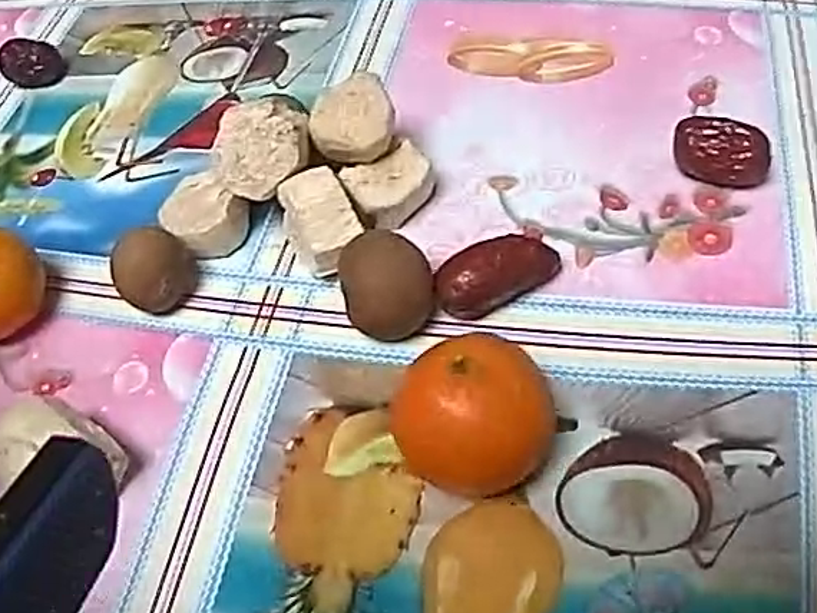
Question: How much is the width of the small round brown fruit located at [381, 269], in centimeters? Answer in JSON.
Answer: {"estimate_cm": 2}

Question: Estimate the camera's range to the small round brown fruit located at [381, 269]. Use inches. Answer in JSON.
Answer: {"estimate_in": 8}

